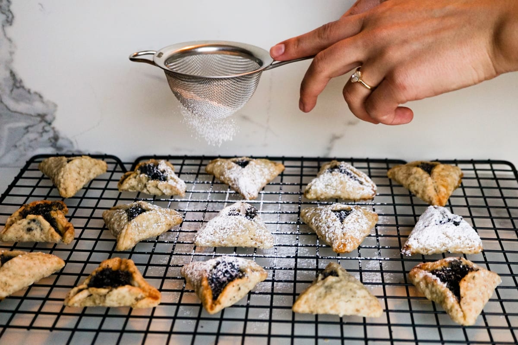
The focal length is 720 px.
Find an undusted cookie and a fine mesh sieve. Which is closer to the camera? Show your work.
Undusted cookie: pixel (114, 287), depth ≈ 44.7 cm
Fine mesh sieve: pixel (212, 73), depth ≈ 52.5 cm
Compare the depths: 44.7 < 52.5
Answer: undusted cookie
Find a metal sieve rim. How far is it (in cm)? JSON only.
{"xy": [212, 49], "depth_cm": 51.8}
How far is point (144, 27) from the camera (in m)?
0.544
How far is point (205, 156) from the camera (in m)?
0.600
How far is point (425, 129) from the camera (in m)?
0.578
